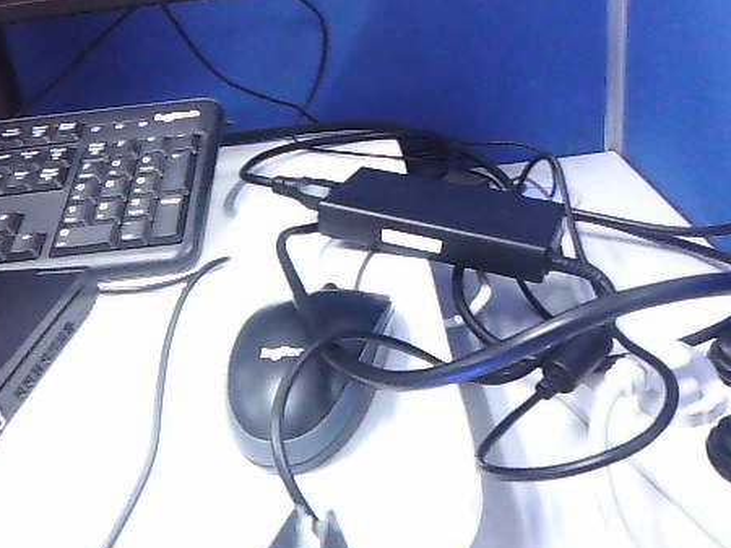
**Question:** Along the viewing direction, how far away is the spot at (410, 361) (mm)?
**Answer:** 290 mm

**Question:** Check whether the spot at (726, 415) lies at a greater depth than the spot at (195, 340).
**Answer:** no

**Question:** Report the depth value at the spot at (119, 423). (in mm)
**Answer:** 306 mm

**Question:** Say how far the spot at (410, 361) is from the spot at (363, 241). (in mm)
**Answer:** 130 mm

